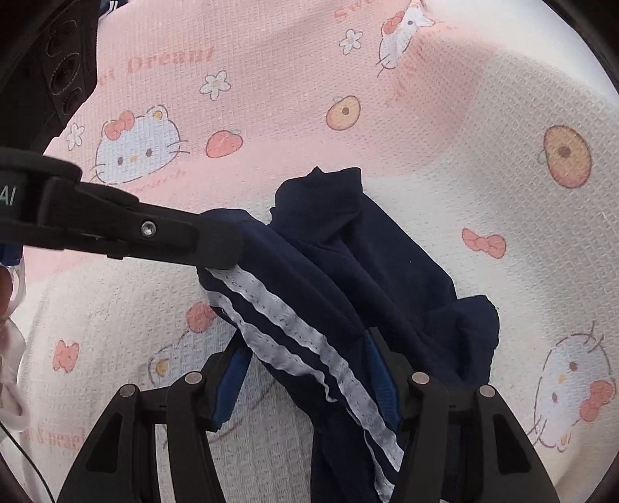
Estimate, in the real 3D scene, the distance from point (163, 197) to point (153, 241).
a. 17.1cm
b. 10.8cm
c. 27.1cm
c
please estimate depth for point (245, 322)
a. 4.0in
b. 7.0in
a
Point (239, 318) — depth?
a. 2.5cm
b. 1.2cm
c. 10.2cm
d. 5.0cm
c
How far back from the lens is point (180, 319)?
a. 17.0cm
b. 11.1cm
a
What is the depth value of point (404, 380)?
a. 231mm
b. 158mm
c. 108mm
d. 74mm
d
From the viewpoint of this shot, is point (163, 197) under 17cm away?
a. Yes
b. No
b
